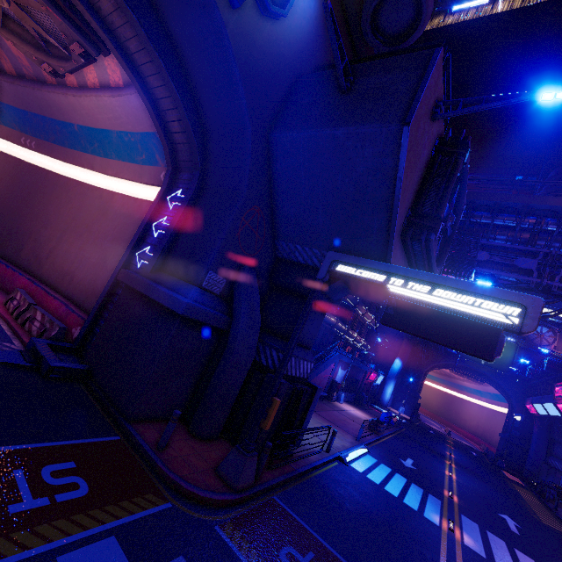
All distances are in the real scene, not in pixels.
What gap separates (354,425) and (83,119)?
27025 millimetres

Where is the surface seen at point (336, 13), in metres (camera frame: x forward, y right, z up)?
(11.65, 2.31, 11.08)

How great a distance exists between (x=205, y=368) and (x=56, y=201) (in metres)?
15.7

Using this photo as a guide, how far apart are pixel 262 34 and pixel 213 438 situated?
1351 cm

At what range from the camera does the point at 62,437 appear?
268 inches

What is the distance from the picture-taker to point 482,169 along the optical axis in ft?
221

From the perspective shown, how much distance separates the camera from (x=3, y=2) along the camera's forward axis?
1006 cm

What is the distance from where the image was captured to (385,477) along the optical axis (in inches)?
559

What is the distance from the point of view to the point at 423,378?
52.1 m

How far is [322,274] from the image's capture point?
29.0 feet

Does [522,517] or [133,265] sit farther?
[522,517]

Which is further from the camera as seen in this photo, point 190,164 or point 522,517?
point 522,517

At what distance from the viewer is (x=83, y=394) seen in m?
9.13

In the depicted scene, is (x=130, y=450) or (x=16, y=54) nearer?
(x=130, y=450)

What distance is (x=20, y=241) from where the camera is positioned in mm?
17422

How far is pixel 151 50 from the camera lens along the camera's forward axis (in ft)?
30.1

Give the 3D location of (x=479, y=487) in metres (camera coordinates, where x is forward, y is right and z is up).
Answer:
(21.22, 15.02, -15.62)

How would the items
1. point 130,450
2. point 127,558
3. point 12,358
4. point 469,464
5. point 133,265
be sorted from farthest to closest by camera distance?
point 469,464 → point 133,265 → point 12,358 → point 130,450 → point 127,558

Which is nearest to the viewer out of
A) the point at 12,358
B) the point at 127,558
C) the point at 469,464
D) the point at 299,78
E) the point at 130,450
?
the point at 127,558

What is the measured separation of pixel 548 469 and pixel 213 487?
169 feet

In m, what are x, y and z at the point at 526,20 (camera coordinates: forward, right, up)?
(52.72, 46.05, 48.85)

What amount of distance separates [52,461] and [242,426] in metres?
5.61

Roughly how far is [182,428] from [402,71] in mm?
13142
